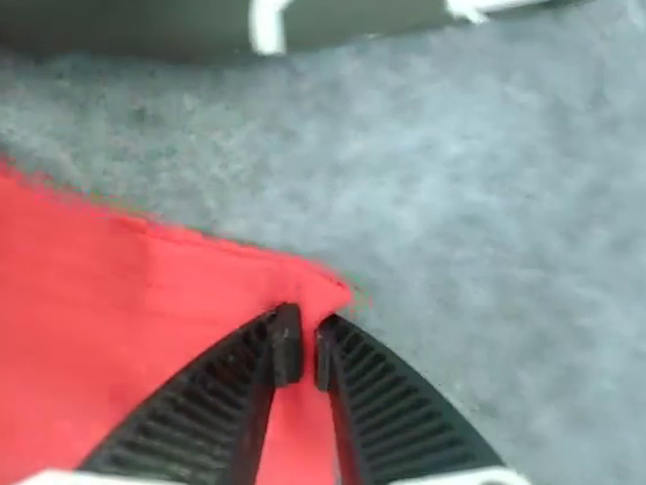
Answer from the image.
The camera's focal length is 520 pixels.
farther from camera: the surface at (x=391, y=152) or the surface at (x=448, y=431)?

the surface at (x=391, y=152)

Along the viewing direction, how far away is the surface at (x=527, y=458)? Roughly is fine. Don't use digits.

thirteen centimetres

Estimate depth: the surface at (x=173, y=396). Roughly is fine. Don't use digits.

ten centimetres

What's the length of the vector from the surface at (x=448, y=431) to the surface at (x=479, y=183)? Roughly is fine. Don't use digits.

six centimetres

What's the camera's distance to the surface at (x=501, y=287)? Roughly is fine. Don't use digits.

twelve centimetres

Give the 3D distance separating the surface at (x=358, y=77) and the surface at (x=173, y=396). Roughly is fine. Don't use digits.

eight centimetres

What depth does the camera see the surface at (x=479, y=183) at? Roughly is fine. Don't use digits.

twelve centimetres

